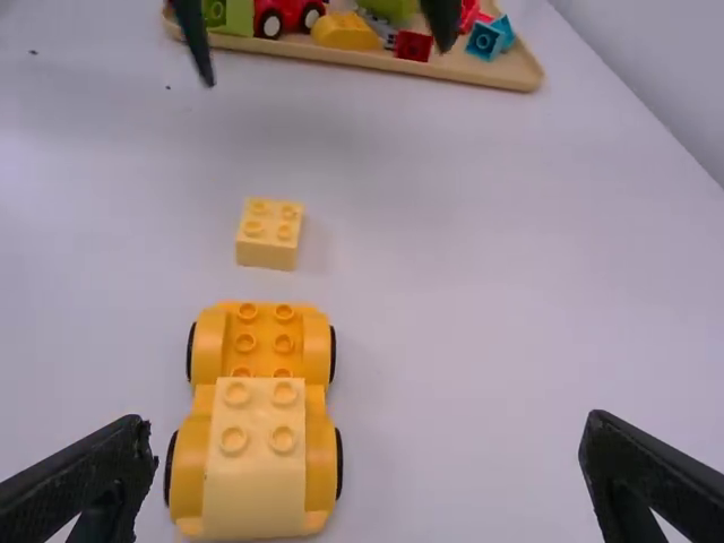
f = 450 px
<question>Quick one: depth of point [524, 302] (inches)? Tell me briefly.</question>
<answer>In camera coordinates, point [524, 302] has a depth of 10.4 in.</answer>
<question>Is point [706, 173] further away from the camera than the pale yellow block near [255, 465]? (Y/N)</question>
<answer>Y</answer>
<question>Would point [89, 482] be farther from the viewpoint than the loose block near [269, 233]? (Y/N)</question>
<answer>N</answer>
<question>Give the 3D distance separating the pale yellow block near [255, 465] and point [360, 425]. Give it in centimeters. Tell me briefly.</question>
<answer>Point [360, 425] lies at a distance from the pale yellow block near [255, 465] of about 6.5 cm.</answer>
